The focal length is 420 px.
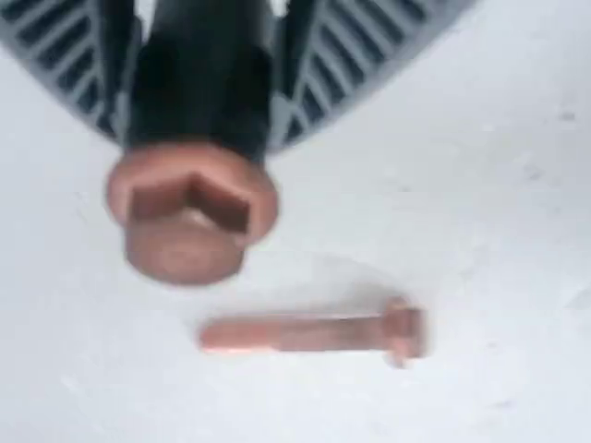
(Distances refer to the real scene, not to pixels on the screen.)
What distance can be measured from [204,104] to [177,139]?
0.012 m

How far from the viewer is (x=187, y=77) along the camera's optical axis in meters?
0.103

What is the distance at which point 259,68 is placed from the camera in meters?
0.113

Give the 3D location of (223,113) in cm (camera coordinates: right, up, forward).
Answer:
(-1.6, 2.4, 10.0)

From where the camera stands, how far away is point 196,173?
0.309 feet

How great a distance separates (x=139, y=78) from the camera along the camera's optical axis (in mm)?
108

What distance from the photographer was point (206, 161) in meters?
0.094

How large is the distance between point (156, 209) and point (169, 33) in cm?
4.9

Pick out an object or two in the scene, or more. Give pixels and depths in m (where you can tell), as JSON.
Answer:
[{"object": "black sleeve", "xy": [199, 83], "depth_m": 0.102}, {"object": "loose bolt", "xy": [309, 333]}]

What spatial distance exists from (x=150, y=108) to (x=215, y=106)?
0.64 inches

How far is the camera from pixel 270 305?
24.3 centimetres

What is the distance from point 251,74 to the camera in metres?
0.110

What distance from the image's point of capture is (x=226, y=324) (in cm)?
23.4

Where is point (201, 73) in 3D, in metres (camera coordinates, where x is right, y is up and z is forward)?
(-0.022, 0.035, 0.103)
